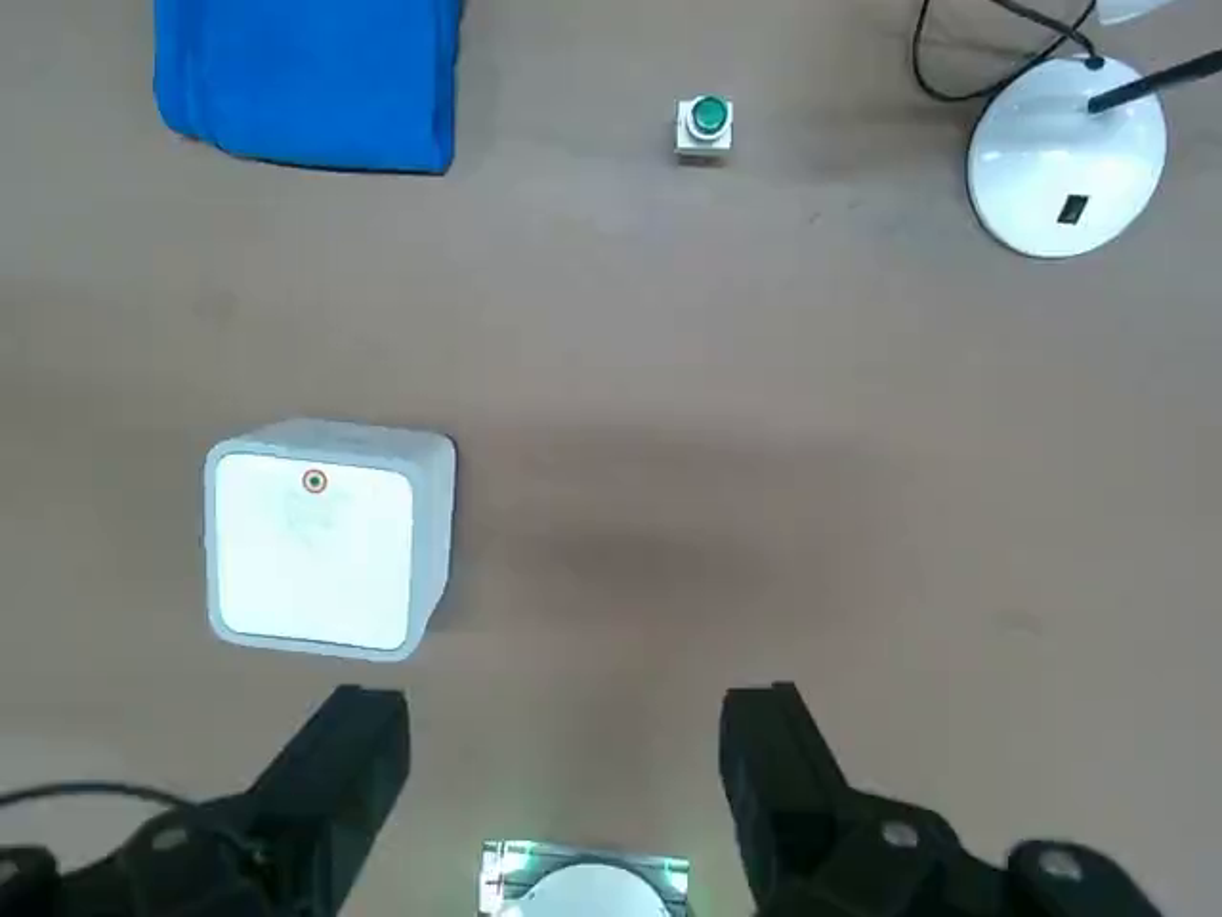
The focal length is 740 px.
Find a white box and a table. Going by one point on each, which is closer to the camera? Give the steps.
White box: at (316, 545), depth ≈ 50.2 cm
Table: at (802, 459), depth ≈ 60.4 cm
Compare the depths: 50.2 < 60.4
Closer: white box
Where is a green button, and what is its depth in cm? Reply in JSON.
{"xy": [707, 121], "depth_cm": 47.5}
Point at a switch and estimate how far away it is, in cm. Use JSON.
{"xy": [1074, 209], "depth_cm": 52.5}
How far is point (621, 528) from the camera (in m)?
0.621
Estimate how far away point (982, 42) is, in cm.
52.7
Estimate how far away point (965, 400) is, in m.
0.591
